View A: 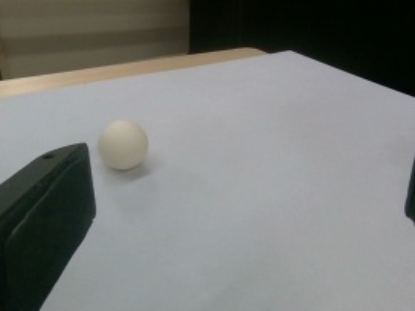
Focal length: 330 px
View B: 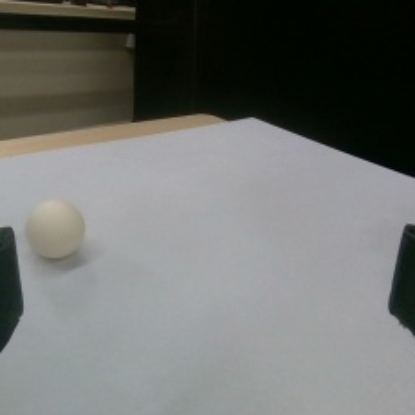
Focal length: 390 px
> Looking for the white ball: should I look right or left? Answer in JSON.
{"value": "left"}
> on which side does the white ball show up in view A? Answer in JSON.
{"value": "left"}
